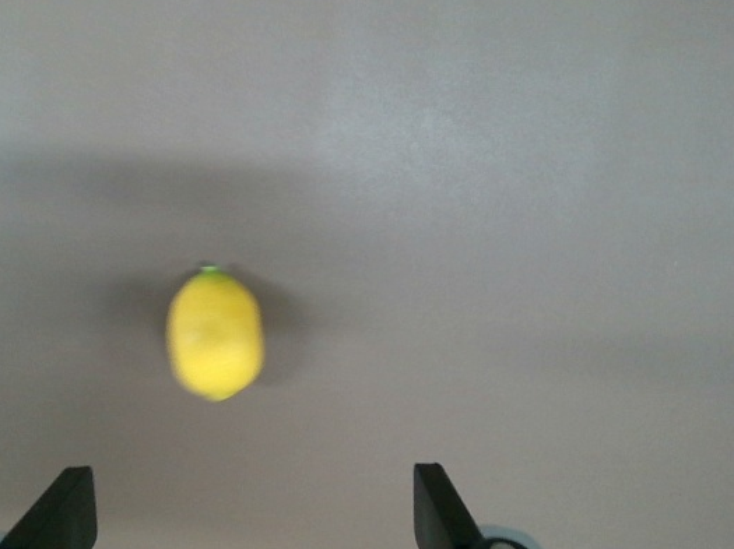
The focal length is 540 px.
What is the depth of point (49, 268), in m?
0.40
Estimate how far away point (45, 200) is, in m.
0.39
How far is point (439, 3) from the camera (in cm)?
35.6
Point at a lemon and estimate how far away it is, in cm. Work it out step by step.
Location: (214, 334)
Endpoints: (205, 267), (222, 398)
Span in the image = sqrt((222 - 205)^2 + (398 - 267)^2) = 132 px
Physical span ≈ 9.1 cm
Depth = focal length * physical span / span in the image = 540 * 9.1 / 132 = 37.2 cm
